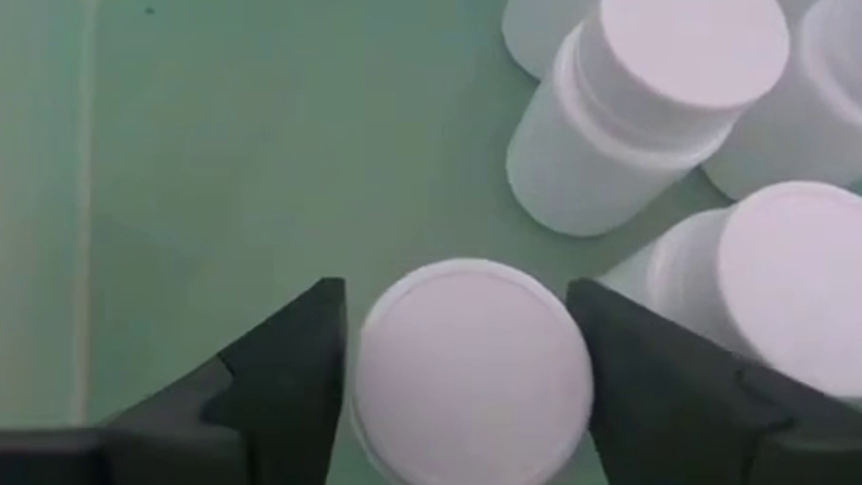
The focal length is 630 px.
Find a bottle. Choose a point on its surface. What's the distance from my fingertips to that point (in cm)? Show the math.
Where the fingertips would meet: pixel (454, 329), depth ≈ 10.9 cm
Bottle: pixel (474, 379), depth ≈ 9.1 cm
Ahead = object depth - fingertip depth = 9.1 - 10.9 = -1.8 cm
Right of the fingertips ≈ 0.1 cm
Down from the fingertips ≈ 0.4 cm
Straight-line distance = √(ahead² + right² + down²) = √((-1.8)² + 0.1² + 0.4²) = 1.8 cm
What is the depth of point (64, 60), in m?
0.17
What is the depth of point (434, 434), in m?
0.09
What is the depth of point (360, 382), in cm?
9.2
